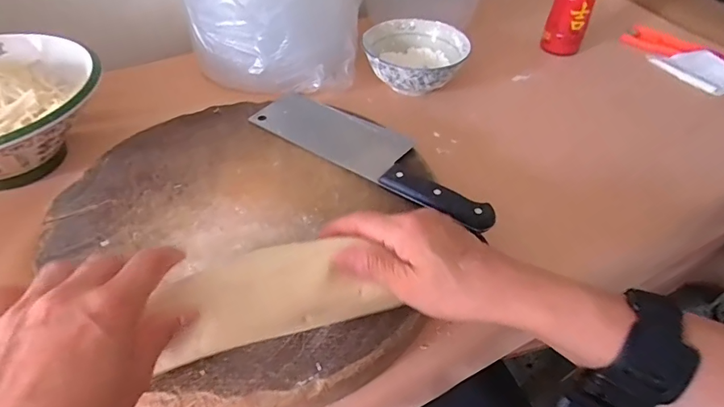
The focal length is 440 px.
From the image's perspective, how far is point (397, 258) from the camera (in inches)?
11.23

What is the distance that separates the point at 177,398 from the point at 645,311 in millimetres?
295

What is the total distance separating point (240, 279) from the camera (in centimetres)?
28.4

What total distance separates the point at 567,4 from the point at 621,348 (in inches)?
23.97

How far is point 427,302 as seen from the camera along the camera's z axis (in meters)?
0.273

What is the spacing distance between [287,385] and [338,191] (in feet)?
0.631

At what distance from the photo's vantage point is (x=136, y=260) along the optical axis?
23.1 cm

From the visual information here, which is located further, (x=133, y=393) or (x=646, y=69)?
(x=646, y=69)

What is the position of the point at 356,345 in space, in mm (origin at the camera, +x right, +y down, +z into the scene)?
(-4, 104, 321)

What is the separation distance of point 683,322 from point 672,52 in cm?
66.8

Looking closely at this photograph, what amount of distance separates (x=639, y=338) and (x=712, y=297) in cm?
122.8

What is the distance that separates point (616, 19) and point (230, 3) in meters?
0.827

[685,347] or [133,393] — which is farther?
[685,347]

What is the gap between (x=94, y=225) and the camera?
391 millimetres

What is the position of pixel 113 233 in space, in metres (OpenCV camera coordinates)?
(-0.218, 0.026, 0.387)

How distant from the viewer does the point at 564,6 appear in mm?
692

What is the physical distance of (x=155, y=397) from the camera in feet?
0.958

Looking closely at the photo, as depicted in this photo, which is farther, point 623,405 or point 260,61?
point 260,61

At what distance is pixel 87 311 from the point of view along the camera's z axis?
199 millimetres

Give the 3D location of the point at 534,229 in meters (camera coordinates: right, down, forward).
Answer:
(0.395, 0.059, 1.010)

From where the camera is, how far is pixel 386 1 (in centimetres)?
73.9

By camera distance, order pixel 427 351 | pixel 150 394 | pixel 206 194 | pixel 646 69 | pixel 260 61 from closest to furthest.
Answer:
pixel 150 394 → pixel 427 351 → pixel 206 194 → pixel 260 61 → pixel 646 69

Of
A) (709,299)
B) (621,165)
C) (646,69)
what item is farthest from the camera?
(709,299)
